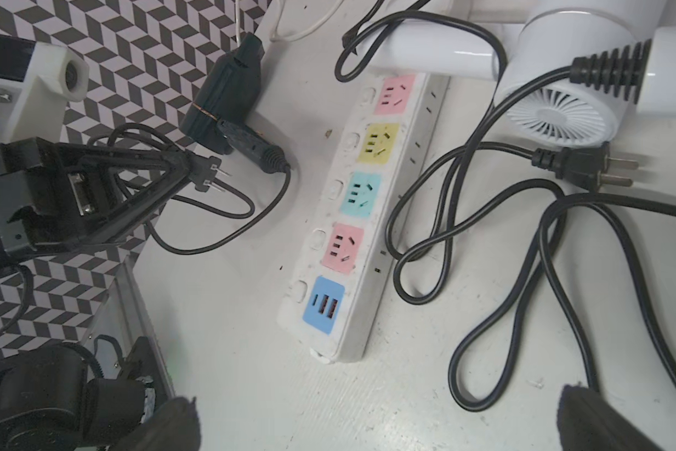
[request] Should you shift left or right to be lined up with the plug seen at (581, 165)?
[reply] right
[request] Teleop check — nudging the hand 0.2 m forward, would it still be short of the plug seen at (581, 165)?
[reply] No.
[request] Looking at the wrist feed, should the fingers be moved up or down to point at the plug seen at (581, 165)?
[reply] up
